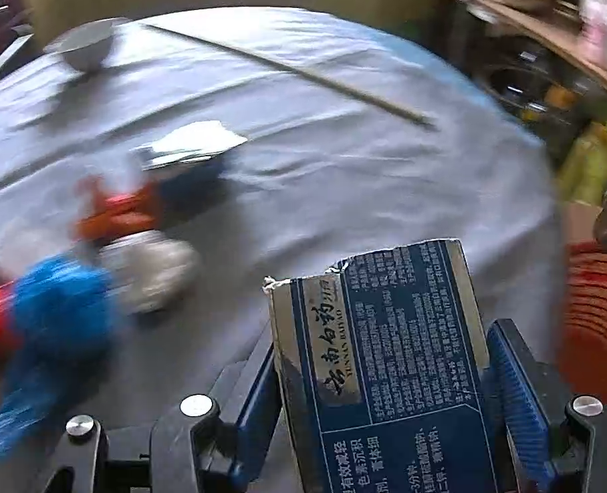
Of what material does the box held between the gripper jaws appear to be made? Cardboard
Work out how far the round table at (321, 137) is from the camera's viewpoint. 365 millimeters
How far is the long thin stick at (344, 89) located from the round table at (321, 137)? 93 millimeters
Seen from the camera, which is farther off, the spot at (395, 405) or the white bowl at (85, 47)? The white bowl
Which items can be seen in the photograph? The photograph shows a printed box between gripper jaws, a covered table, a bowl, a long stick, a small foil-topped object, and crumpled blue, white and orange-red items.
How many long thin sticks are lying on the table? There is one long thin stick lying on the table.
